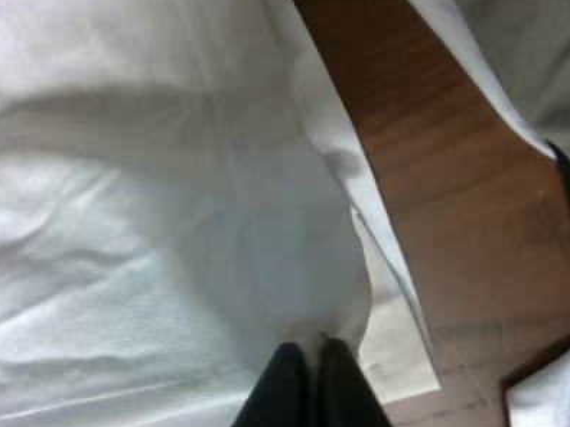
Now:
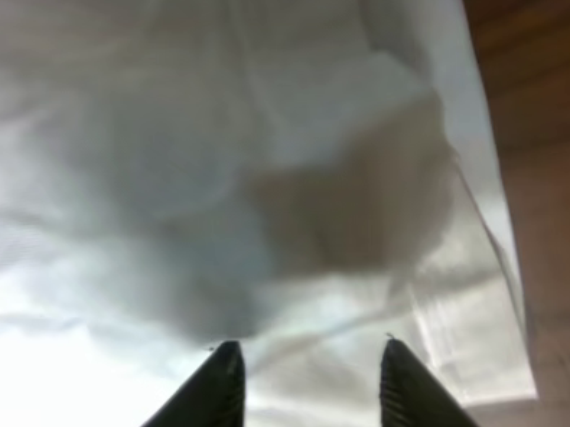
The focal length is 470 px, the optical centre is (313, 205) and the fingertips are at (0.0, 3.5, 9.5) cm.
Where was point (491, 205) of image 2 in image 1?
[389, 247]
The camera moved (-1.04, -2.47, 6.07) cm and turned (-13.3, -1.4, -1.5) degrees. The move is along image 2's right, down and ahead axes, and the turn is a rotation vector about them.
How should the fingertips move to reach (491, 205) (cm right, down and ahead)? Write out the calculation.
Match in image 1: (389, 247)
Lens distortion: small
Corrected for the turn = (389, 247) rotated by (13.3, 1.4, 1.5) degrees = (402, 139)
Shift in x = 402 − 491 = -89 px
Pixels from centre = 402 − 313 = 89 px
Depth = (focal length × move right − pixels from centre × move ahead) / shift = (470 × (-1.04) − 89 × 6.07) / (-89) = (-488.8 − 540.23) / (-89) = -1029.03 / (-89) = 11.6 cm
Right of the camera = (x − centre x) × depth / focal length = (491 − 313) × 11.6 / 470 = 4.4 cm
Down from the camera = (y − centre y) × depth / focal length = (205 − 205) × 11.6 / 470 = 0.0 cm
From the fingertips = (right, down, depth) − fingertips = (4.4, 0.0, 11.6) − (0.0, 3.5, 9.5) = (4.4, -3.5, 2.1) cm
Between the fingers? no
